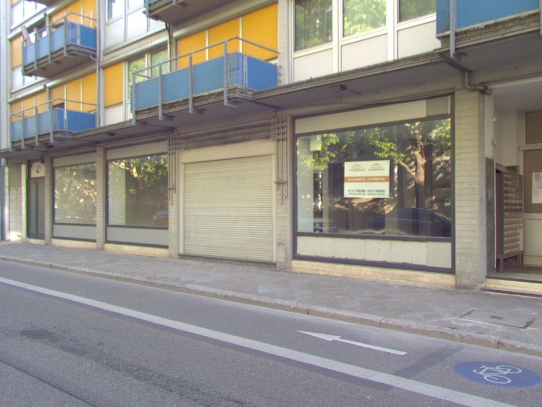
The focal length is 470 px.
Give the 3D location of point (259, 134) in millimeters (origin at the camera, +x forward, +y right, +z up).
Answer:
(11112, -278, 1566)

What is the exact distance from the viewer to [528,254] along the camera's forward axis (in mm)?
9504

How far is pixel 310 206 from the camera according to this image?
10855 millimetres

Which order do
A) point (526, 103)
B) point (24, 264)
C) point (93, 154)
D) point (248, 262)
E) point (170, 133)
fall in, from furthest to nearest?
point (93, 154) > point (24, 264) > point (170, 133) > point (248, 262) > point (526, 103)

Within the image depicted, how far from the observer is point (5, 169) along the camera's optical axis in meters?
21.1

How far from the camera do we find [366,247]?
926 centimetres

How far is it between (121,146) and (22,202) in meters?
7.72

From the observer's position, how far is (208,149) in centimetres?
1227

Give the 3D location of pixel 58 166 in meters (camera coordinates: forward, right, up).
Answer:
(17.97, -8.09, 1.37)

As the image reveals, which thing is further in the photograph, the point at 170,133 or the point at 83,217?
the point at 83,217

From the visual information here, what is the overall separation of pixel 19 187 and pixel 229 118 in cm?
1421

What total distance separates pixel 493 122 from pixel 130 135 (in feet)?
33.4

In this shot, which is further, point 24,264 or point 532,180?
point 24,264

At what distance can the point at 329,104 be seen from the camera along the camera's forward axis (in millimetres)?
9685

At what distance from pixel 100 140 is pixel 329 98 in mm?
8577

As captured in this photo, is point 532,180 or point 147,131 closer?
point 532,180

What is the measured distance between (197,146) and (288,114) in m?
3.21

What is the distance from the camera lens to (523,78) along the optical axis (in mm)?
7576

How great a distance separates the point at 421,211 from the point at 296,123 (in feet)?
25.9

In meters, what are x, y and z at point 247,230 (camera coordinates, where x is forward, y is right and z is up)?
(11.45, -0.58, -0.63)

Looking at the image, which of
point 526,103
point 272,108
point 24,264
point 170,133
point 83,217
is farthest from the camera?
point 83,217

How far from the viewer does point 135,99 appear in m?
11.9

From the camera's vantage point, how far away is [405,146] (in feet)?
47.5
